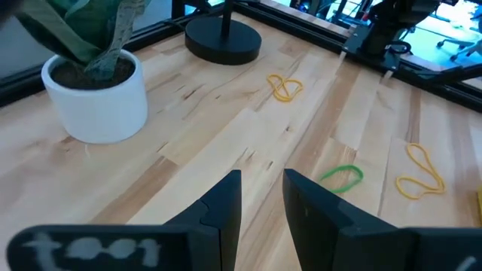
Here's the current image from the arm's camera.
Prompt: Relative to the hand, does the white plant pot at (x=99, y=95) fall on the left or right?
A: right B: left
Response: B

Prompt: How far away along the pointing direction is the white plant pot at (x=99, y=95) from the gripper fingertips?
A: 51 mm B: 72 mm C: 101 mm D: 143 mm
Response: D

